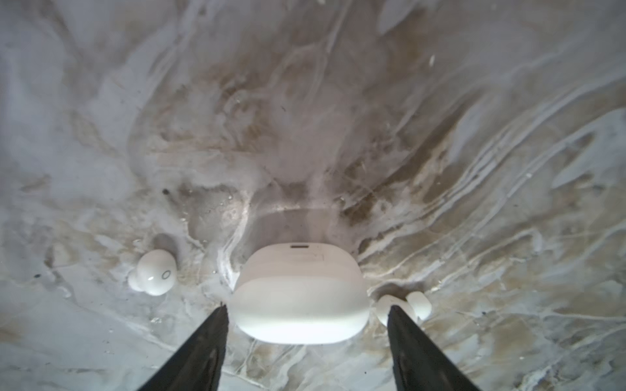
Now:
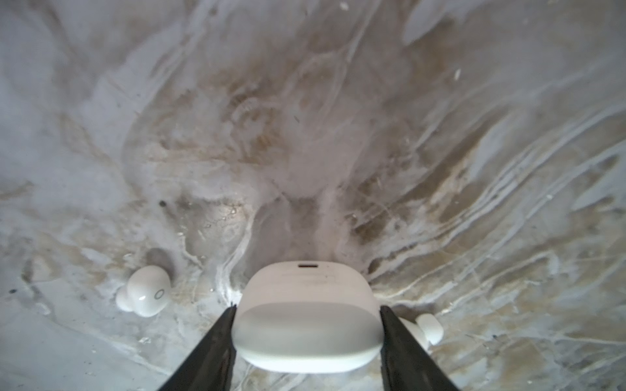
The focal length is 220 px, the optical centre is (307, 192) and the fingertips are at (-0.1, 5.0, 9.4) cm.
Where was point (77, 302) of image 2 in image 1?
[94, 285]
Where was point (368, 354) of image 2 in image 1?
[356, 324]
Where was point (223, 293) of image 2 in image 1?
[225, 275]
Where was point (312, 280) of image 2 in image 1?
[303, 259]
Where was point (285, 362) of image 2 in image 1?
[281, 335]
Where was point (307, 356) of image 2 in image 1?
[300, 328]
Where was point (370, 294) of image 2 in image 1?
[359, 272]
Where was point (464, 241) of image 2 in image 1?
[448, 221]
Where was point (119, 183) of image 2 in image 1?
[126, 174]
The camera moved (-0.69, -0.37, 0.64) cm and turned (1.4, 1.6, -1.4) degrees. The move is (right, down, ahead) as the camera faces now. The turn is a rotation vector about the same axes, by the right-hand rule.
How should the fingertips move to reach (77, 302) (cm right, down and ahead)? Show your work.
In image 1: (94, 285)
Lens distortion: small
Without the rotation = (94, 285) rotated by (-1.4, -1.6, 1.4) degrees = (77, 289)
Shift in y = 289 - 302 = -13 px
Pixels from centre = 289 - 192 = 97 px
Depth = (focal length · move down - pixels from centre · move ahead) / shift = (220 · (-0.37) - 97 · 0.64) / (-13) = (-81.4 - 62.08) / (-13) = -143.48 / (-13) = 11.0 cm
Right of the camera ≈ -11.6 cm
Down from the camera ≈ 5.2 cm
From the fingertips = (right, down, depth) - fingertips = (-11.6, 5.2, 11.0) - (-0.1, 5.0, 9.4) = (-11.5, 0.2, 1.6) cm
Would the fingertips close on that exact spot? no
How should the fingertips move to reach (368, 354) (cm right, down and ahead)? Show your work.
In image 1: (356, 324)
Lens distortion: small
Without the rotation = (356, 324) rotated by (-1.4, -1.6, 1.4) degrees = (347, 332)
Shift in y = 332 - 354 = -22 px
Pixels from centre = 332 - 192 = 140 px
Depth = (focal length · move down - pixels from centre · move ahead) / shift = (220 · (-0.37) - 140 · 0.64) / (-22) = (-81.4 - 89.6) / (-22) = -171 / (-22) = 7.8 cm
Right of the camera ≈ 2.1 cm
Down from the camera ≈ 5.4 cm
From the fingertips = (right, down, depth) - fingertips = (2.1, 5.4, 7.8) - (-0.1, 5.0, 9.4) = (2.2, 0.4, -1.6) cm
Would the fingertips close on that exact spot? maybe
